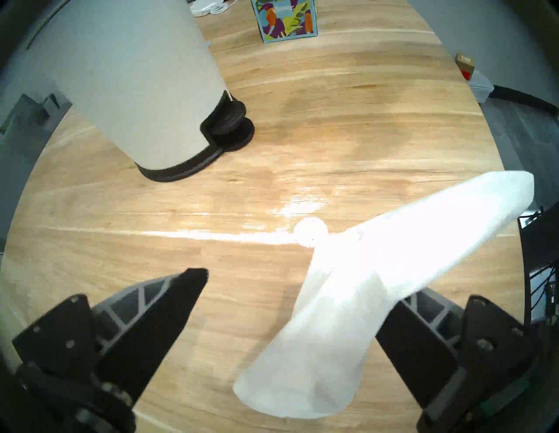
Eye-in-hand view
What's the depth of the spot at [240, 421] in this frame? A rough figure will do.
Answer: 15 cm
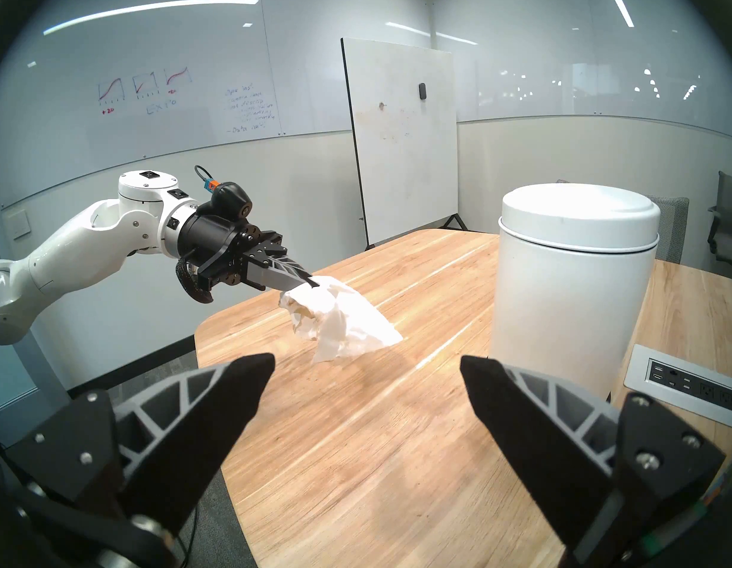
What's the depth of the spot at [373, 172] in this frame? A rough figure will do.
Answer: 214 cm
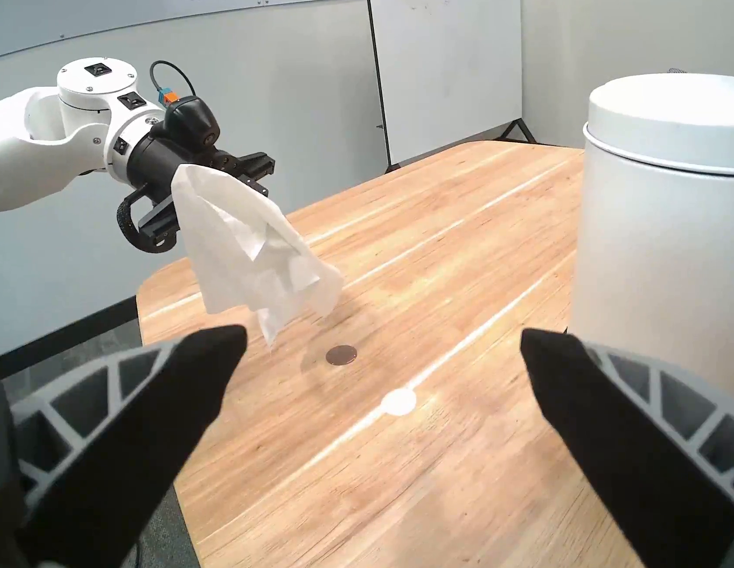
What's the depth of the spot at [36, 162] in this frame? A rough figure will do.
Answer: 35 cm
